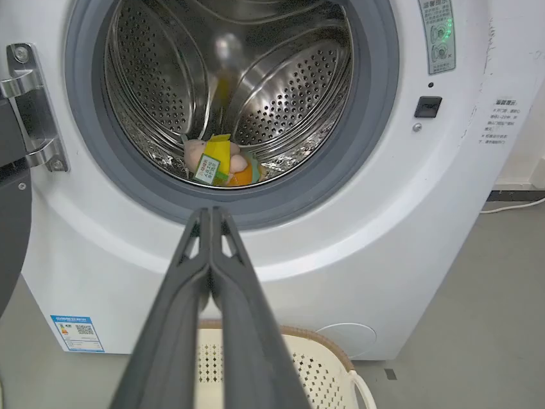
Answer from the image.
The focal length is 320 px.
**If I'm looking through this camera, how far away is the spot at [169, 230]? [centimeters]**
41

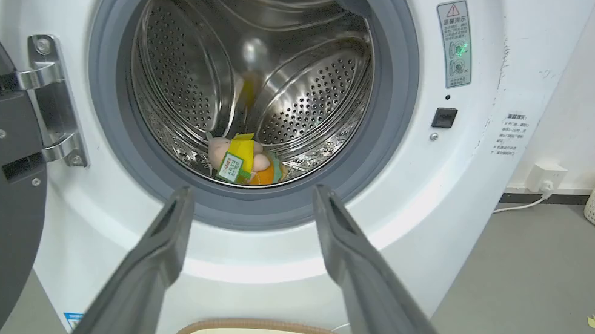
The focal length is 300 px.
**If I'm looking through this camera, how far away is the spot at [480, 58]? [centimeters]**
31

